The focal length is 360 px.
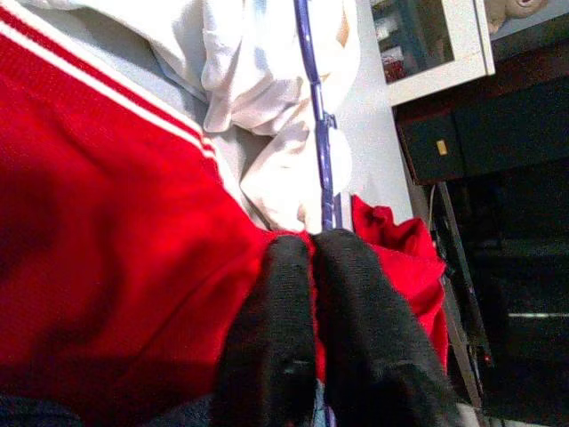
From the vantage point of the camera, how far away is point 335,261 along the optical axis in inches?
3.01

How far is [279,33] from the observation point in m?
0.153

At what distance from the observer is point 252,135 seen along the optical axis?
0.223 meters

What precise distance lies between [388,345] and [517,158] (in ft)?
3.764

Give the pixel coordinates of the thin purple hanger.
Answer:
(324, 150)

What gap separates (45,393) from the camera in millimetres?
97

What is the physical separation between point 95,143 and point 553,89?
1.104 m

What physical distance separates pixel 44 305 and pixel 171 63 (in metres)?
0.105

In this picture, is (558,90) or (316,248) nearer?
(316,248)

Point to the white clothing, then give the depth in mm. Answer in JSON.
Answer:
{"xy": [266, 80], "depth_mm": 161}

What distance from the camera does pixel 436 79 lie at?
0.921 m

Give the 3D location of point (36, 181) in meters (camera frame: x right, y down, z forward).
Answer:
(-0.073, -0.008, 0.106)

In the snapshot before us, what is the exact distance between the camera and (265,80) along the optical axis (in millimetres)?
160

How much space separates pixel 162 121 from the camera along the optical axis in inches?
5.89

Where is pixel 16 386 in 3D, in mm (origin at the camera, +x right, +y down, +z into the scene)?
(-68, 45, 91)

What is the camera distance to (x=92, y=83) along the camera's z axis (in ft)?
0.410

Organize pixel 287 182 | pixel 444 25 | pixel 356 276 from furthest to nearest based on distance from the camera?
1. pixel 444 25
2. pixel 287 182
3. pixel 356 276

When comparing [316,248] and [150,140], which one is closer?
[316,248]

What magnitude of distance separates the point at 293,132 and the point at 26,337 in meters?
0.145
